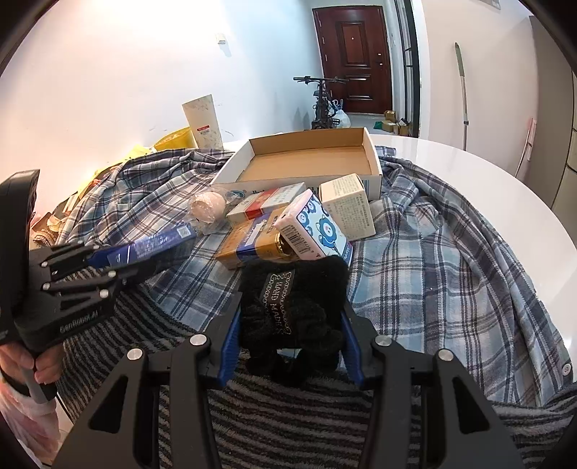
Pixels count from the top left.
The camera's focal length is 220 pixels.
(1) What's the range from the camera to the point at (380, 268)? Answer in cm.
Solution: 19.3 cm
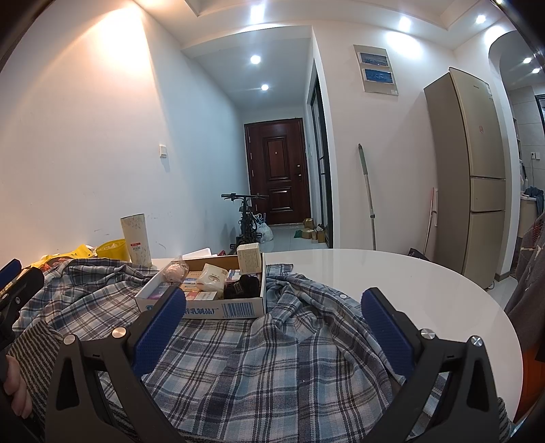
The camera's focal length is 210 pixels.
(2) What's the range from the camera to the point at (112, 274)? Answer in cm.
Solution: 41.6 cm
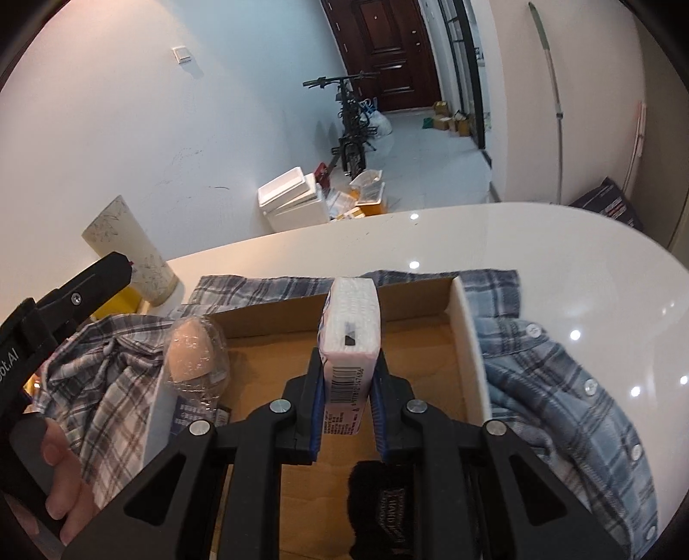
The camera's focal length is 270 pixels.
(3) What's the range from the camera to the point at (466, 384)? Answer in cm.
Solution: 13.5 cm
